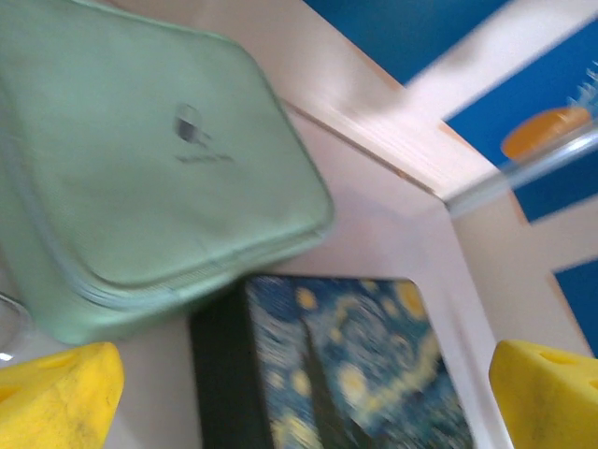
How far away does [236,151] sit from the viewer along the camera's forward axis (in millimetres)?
315

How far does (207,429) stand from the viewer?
0.859 feet

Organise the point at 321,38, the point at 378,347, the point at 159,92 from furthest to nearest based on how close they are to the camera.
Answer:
1. the point at 321,38
2. the point at 378,347
3. the point at 159,92

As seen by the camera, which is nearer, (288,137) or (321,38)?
(288,137)

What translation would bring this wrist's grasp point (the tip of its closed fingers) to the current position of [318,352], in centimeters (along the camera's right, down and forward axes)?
(1.2, 6.2, 17.9)

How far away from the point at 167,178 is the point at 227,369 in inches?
5.42

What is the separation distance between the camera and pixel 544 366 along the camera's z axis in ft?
0.245

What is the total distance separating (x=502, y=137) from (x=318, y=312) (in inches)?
25.94

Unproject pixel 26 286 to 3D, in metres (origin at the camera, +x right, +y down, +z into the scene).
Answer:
(-0.168, 0.039, 0.223)

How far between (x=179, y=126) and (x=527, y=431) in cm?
27.6

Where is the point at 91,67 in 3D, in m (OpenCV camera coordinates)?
(-0.141, -0.105, 0.246)

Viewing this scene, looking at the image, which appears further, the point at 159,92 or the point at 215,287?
the point at 159,92

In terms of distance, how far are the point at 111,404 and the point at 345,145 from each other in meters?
0.616

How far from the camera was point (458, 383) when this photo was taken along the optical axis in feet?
1.786

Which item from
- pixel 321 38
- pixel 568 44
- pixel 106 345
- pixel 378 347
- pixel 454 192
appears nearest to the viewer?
pixel 106 345

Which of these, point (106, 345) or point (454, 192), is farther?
point (454, 192)

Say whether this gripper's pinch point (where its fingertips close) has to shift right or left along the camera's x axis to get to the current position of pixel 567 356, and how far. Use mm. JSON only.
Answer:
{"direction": "right", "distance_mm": 57}

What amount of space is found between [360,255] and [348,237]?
0.032 m

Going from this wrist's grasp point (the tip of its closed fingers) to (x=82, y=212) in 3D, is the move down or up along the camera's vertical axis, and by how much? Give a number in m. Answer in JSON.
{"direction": "up", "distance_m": 0.040}

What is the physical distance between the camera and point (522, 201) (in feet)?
2.680

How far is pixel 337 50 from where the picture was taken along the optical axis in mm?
535

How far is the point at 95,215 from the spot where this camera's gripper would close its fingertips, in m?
0.162

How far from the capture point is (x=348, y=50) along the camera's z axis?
0.535 metres

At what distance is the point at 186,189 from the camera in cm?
25.8

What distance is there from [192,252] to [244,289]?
0.045 metres

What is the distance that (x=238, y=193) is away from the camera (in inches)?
11.53

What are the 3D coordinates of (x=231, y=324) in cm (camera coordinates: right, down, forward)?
(-4.8, 7.1, 25.6)
